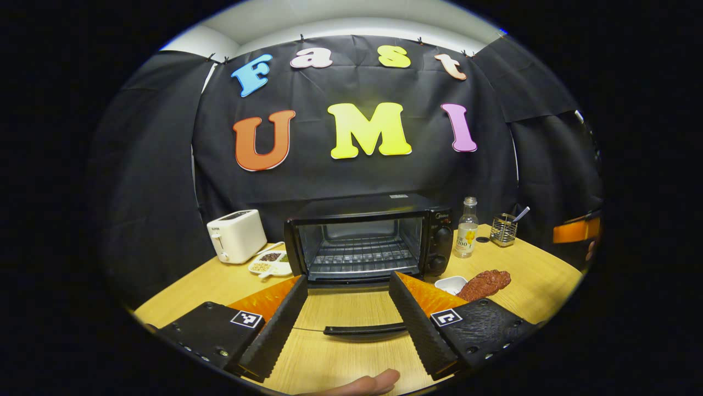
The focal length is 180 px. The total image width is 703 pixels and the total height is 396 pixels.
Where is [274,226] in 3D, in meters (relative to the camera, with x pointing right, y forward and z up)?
(-0.313, 0.688, -0.120)

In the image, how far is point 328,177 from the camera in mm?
674

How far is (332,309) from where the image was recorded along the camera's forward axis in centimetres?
27.8

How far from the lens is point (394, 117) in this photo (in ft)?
2.177

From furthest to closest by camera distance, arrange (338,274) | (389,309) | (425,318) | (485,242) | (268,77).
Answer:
(268,77)
(485,242)
(338,274)
(389,309)
(425,318)

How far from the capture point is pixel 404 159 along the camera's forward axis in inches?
26.23

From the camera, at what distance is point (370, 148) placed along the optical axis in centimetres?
67.6

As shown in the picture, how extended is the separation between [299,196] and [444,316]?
2.198 ft

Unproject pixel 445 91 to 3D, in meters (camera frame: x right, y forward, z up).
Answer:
(0.476, 0.601, 0.616)

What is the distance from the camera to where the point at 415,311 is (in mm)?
78

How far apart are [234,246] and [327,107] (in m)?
0.705

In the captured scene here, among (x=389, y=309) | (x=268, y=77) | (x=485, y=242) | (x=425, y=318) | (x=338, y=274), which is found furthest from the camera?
(x=268, y=77)

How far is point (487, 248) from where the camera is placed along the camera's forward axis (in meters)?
0.391

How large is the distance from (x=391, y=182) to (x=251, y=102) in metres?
0.786

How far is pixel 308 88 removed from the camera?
25.43 inches

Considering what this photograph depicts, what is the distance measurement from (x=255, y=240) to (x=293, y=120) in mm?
569

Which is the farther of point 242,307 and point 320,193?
point 320,193

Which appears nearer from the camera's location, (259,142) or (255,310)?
(255,310)

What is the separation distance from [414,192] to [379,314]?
21.37 inches

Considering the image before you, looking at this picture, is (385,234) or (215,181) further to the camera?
(215,181)

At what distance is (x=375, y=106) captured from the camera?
0.671m

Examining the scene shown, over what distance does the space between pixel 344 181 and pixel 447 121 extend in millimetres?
563

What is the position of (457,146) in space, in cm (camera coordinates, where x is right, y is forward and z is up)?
(48.1, 63.4, 27.7)
